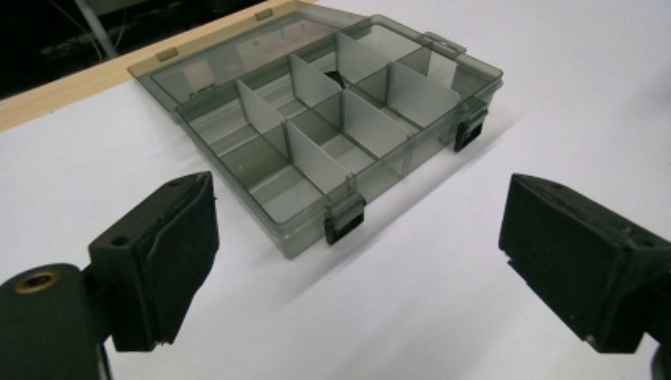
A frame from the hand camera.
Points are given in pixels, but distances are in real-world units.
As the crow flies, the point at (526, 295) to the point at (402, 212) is 3.2 inches.
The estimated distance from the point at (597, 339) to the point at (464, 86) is 9.2 inches.
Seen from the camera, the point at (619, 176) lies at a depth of 9.1 inches.
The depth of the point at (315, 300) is 7.3 inches.
